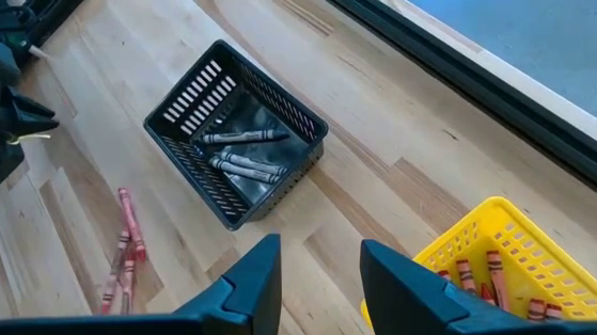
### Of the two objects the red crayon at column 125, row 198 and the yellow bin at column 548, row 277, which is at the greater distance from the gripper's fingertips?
red crayon

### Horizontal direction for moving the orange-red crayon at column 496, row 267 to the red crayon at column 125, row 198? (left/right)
left

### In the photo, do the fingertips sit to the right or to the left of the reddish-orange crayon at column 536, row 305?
left

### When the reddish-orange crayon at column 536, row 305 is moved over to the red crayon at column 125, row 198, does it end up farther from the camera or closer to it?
farther

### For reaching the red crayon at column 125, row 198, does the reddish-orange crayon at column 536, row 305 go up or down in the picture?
up

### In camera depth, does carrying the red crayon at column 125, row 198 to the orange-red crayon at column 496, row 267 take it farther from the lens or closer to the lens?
closer

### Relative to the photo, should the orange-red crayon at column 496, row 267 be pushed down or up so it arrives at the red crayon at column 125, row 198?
up

